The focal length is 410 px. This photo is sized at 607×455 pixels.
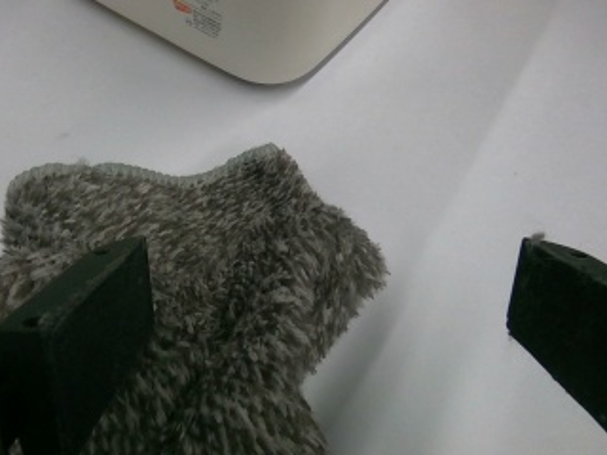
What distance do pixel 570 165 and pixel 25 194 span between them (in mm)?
244

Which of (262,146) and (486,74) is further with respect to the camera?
(486,74)

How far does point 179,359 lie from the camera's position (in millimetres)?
84

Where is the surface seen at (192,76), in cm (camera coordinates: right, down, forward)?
(-5.8, -7.9, 21.4)

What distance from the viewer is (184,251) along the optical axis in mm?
141

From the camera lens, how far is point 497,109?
23.2cm

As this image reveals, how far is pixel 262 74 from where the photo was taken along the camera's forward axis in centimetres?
19.8

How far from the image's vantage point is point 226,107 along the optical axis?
206mm

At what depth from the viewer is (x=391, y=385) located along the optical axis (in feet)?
0.489

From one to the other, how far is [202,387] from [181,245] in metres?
0.065

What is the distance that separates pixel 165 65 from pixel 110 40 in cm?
3.6

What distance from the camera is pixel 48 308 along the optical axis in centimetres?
6.1

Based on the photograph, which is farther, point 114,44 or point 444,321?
point 114,44

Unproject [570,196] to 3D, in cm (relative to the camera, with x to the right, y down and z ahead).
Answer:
(13.3, -1.6, 20.7)

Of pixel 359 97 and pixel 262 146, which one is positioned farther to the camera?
pixel 359 97

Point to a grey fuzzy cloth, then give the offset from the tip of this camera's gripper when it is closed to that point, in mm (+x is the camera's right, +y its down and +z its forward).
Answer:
(217, 275), offset (-34, 8, 11)

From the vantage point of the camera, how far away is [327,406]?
0.469 ft

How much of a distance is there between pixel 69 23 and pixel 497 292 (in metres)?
0.259
